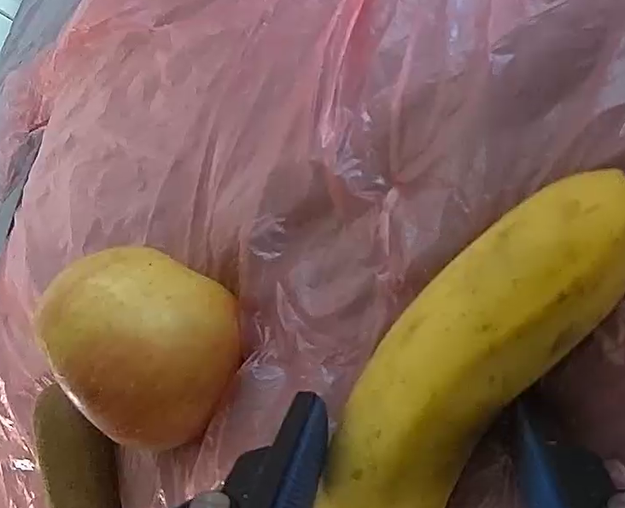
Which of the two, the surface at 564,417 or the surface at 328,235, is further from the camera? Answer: the surface at 328,235
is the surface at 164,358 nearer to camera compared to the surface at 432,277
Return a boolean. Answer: false
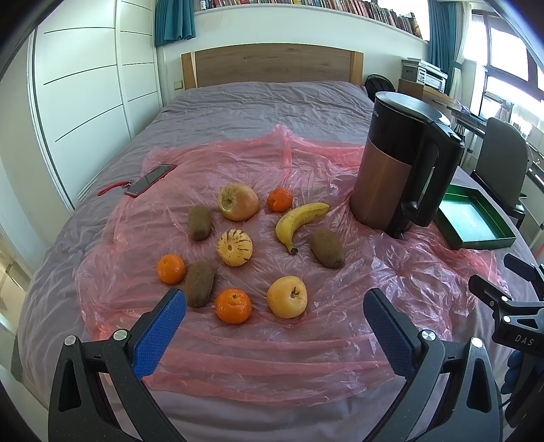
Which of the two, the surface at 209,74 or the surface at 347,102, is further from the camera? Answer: the surface at 209,74
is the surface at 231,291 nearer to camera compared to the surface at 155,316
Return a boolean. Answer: false
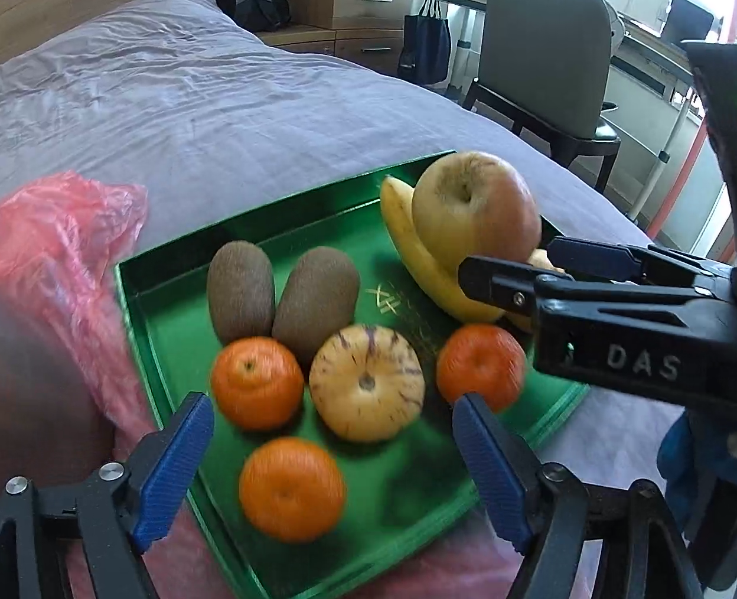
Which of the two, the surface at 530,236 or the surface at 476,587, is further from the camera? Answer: the surface at 530,236
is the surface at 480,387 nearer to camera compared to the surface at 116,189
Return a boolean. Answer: true
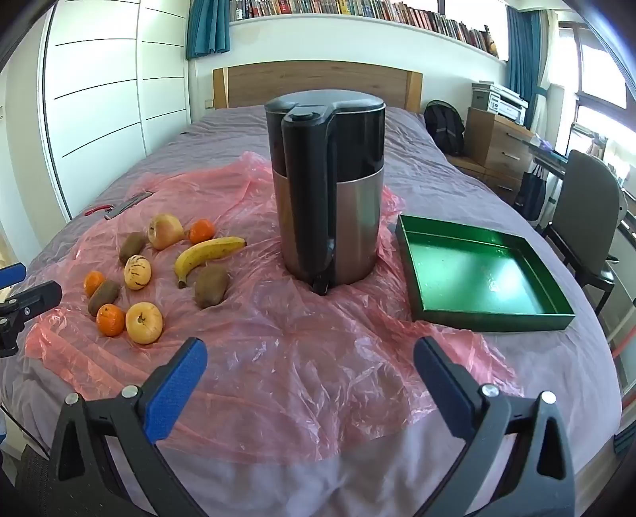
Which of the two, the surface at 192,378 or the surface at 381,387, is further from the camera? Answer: the surface at 381,387
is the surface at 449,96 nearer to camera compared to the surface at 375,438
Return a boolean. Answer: false
